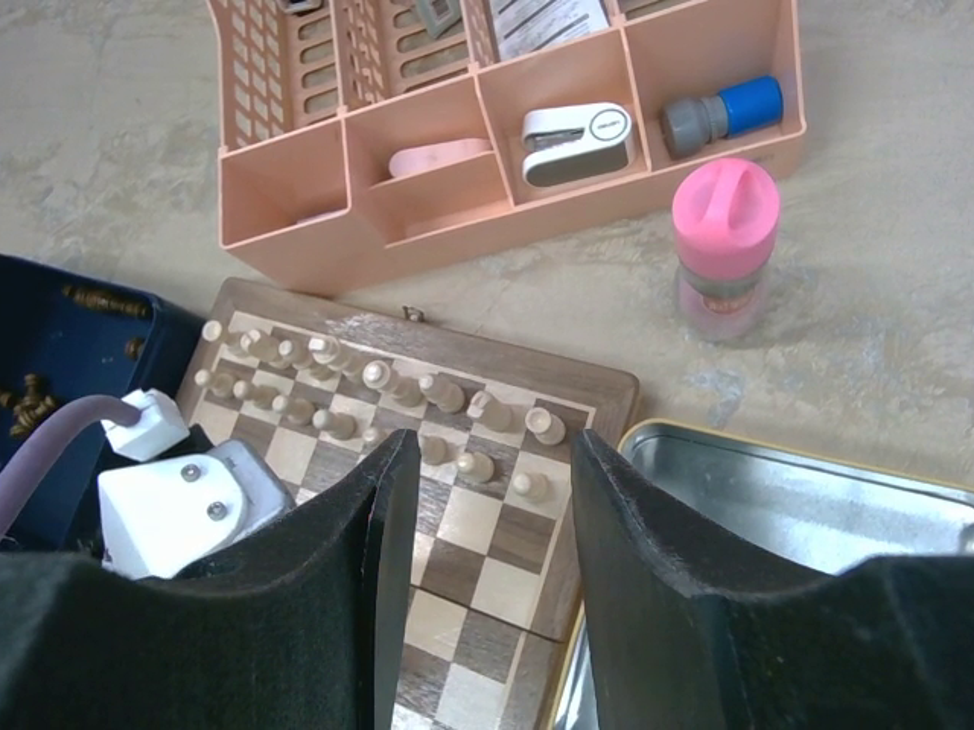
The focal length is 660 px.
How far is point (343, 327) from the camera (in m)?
0.413
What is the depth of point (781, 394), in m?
0.355
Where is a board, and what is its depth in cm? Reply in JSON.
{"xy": [495, 551], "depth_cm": 35.1}
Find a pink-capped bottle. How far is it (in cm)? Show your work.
Location: (728, 196)
Opposite edges: (677, 249), (772, 249)
Size in pixels = 772 − 677 = 95 px
Physical size ≈ 3.7 cm
Depth = focal length × physical size / size in pixels = 660 × 3.7 / 95 = 25.7 cm
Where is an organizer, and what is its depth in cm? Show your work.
Location: (347, 90)
Opposite edges: (221, 148), (801, 148)
Size in pixels = 801 − 221 = 580 px
Physical size ≈ 33.4 cm
Depth = focal length × physical size / size in pixels = 660 × 33.4 / 580 = 38.0 cm
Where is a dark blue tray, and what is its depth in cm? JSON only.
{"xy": [20, 330], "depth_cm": 51.0}
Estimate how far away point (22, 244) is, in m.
0.551
